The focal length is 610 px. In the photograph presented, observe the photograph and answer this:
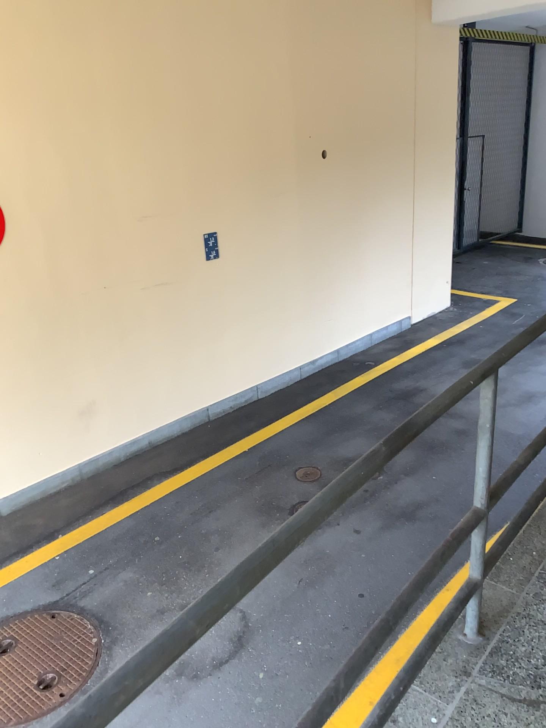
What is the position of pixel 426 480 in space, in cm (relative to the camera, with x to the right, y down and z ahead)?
(110, 89, 432)

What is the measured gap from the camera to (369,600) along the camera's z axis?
3297 millimetres

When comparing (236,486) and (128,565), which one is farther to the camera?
(236,486)

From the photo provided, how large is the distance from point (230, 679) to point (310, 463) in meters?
1.95

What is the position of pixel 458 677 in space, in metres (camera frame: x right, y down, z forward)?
(0.54, 0.93, 1.76)

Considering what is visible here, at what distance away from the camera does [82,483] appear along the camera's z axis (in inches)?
184

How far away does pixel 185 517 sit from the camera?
4.20m

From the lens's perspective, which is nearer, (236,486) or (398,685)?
(398,685)

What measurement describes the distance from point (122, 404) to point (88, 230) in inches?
55.1

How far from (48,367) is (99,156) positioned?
1.55 meters

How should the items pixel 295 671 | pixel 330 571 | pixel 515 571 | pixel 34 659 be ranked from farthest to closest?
1. pixel 330 571
2. pixel 34 659
3. pixel 295 671
4. pixel 515 571

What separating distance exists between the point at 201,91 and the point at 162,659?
4733mm

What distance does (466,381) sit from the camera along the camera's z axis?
143cm

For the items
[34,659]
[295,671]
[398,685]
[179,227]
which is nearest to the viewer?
[398,685]

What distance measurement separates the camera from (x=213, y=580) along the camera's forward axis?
349 cm

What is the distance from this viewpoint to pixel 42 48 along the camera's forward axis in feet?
12.7

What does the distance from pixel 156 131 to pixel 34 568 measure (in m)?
3.19

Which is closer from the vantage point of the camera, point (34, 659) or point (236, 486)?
point (34, 659)

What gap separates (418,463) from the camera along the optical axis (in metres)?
4.57

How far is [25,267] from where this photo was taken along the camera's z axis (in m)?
4.09

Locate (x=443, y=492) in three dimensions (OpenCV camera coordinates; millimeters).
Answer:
(1181, 934, 4160)

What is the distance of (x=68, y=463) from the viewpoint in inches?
184

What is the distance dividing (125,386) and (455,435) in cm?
270
